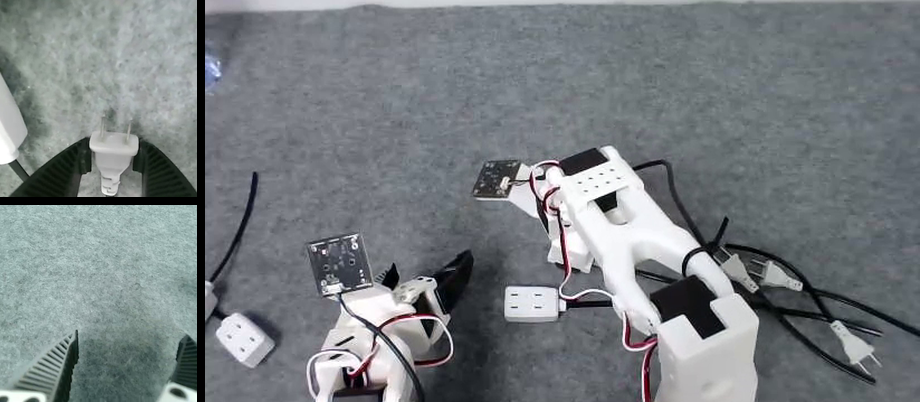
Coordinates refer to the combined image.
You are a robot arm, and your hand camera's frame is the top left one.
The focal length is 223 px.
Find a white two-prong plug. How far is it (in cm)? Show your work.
Location: (113, 145)
Endpoints: (89, 145), (128, 165)
Apparent size = √((128 - 89)² + (165 - 145)²) = 44 px
True size ≈ 2.3 cm
Distance from the camera = focal length · true size / apparent size = 223 · 2.3 / 44 = 11.7 cm
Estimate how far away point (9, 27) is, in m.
0.099
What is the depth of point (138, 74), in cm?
10.7
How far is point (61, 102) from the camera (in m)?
0.115
